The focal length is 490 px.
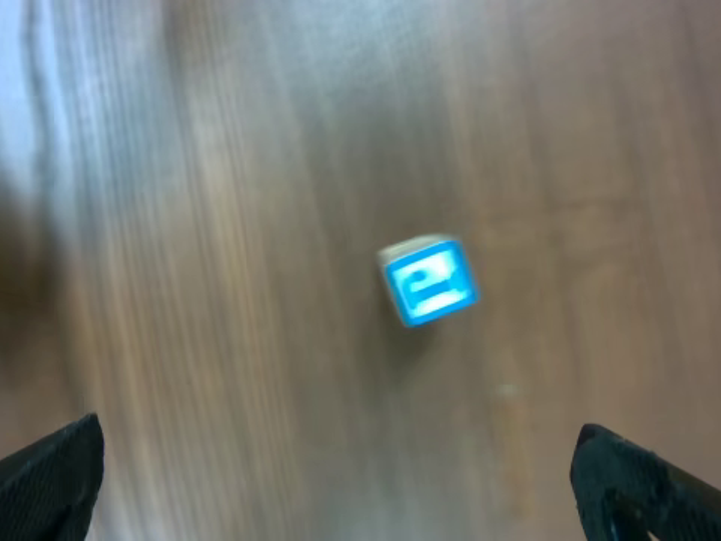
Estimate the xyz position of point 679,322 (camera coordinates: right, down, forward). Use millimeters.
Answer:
(196, 32, 306)

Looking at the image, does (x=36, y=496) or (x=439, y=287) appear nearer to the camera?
(x=36, y=496)

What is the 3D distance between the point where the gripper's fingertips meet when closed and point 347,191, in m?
0.22

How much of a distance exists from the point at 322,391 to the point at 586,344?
0.545ft

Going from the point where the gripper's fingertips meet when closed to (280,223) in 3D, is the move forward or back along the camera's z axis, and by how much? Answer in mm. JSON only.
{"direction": "forward", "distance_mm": 201}

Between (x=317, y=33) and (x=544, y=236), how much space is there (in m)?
0.18

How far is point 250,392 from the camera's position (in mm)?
305

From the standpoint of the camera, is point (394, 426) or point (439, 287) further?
point (394, 426)

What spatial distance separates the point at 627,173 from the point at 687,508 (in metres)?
0.27

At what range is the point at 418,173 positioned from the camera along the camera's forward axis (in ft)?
0.97

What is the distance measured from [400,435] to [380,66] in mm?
226

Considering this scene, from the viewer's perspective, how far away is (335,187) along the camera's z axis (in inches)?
11.61

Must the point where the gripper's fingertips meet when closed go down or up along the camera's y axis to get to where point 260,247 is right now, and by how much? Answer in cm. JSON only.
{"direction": "up", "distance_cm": 4.9}

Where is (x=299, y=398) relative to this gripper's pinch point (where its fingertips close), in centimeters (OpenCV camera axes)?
(-3.4, 4.6, 21.1)

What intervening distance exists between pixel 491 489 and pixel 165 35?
0.34 m

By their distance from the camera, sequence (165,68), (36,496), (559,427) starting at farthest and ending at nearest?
(559,427) > (165,68) > (36,496)

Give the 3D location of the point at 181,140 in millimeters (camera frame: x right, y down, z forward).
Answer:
(-109, -79, 291)

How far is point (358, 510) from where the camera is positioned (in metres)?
0.31

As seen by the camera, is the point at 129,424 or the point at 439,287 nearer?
the point at 439,287

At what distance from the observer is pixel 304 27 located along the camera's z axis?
0.941 ft

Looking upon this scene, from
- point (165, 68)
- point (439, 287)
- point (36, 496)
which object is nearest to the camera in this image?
point (36, 496)

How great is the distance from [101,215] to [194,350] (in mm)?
102

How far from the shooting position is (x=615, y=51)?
0.29m

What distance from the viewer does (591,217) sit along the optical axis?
0.30 m

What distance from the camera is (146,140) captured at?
291mm

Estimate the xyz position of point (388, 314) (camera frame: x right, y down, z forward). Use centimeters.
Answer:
(1.7, 2.7, 30.2)

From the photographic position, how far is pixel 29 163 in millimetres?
291
